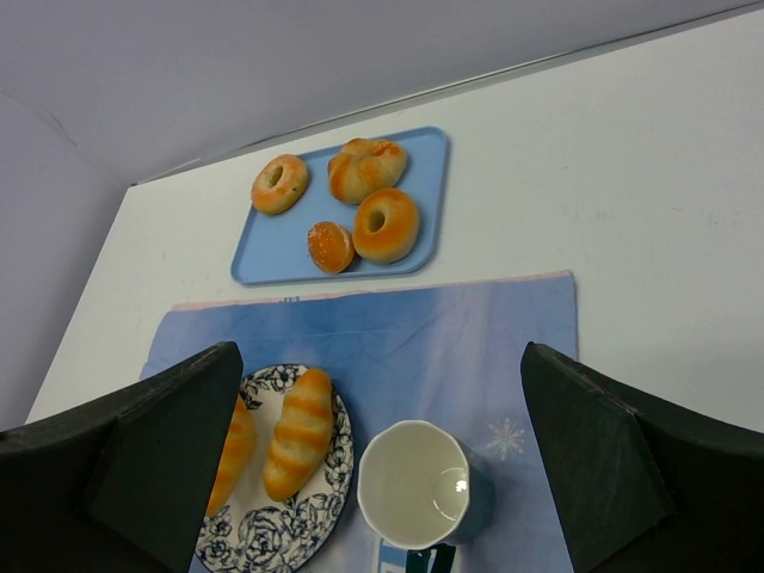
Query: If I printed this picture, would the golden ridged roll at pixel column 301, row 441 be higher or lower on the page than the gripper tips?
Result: The golden ridged roll at pixel column 301, row 441 is lower in the picture.
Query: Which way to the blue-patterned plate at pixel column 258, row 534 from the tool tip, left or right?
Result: Left, no doubt.
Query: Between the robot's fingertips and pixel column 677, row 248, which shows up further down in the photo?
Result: The robot's fingertips are further down in the photo.
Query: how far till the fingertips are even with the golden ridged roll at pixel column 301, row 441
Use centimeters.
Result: 9.8 cm in the pointing direction.
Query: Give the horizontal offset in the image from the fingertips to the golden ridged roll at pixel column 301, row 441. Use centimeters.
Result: Best guess: 7.3 cm left.
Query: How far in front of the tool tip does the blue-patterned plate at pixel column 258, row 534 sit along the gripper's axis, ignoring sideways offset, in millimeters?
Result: Roughly 34 mm ahead of the tips.
